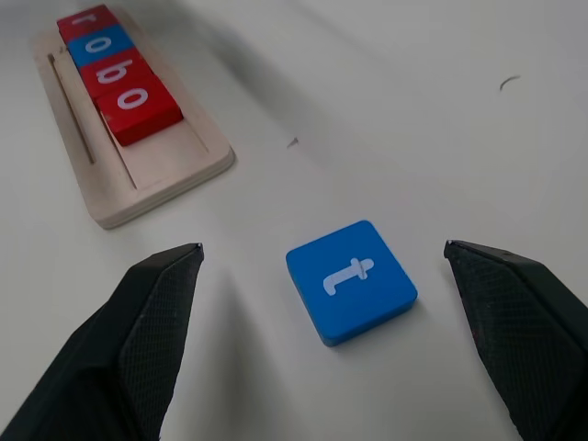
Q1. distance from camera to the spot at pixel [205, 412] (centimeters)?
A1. 10.2

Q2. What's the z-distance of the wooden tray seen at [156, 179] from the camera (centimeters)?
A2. 15.3

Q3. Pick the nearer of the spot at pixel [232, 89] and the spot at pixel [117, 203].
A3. spot at pixel [117, 203]

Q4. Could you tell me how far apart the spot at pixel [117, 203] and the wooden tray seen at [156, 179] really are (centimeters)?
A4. 1.8

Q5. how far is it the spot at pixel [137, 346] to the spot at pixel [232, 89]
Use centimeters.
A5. 15.5

